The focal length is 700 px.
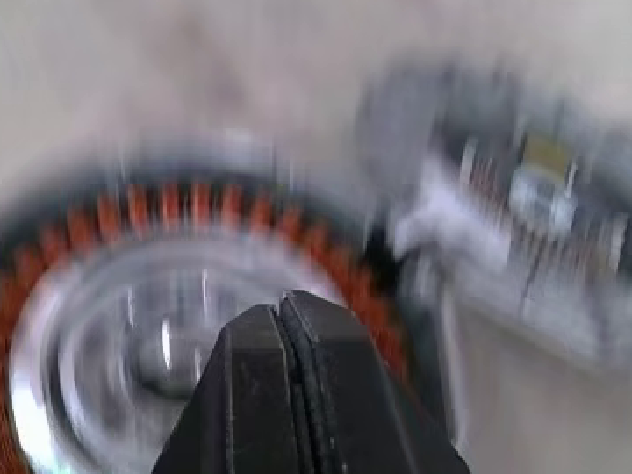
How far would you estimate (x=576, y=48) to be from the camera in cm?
20.9

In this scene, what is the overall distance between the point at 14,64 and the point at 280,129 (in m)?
0.08

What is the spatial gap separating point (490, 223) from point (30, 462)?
0.10 m

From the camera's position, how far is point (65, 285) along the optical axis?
125mm

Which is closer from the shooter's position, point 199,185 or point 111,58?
point 199,185

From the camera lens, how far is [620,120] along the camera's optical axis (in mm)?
192

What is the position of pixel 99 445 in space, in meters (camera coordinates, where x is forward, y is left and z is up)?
(0.109, 0.035, -0.034)

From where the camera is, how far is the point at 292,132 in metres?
0.18

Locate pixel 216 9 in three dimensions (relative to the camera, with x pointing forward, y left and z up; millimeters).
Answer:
(208, 30, 68)

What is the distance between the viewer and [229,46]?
0.20 m

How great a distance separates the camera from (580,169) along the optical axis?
0.17 meters

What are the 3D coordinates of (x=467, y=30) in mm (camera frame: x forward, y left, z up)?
(212, -44, 60)

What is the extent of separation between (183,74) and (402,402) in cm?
14.1

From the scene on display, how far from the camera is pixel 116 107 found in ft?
0.59

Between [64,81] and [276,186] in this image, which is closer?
[276,186]

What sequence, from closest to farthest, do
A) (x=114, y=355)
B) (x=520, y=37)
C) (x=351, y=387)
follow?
(x=351, y=387) → (x=114, y=355) → (x=520, y=37)

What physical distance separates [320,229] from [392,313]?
0.02 metres

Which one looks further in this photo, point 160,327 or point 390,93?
point 390,93

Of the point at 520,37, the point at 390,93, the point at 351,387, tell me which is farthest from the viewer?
the point at 520,37

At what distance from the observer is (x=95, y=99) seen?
0.18m

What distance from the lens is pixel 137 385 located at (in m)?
0.12
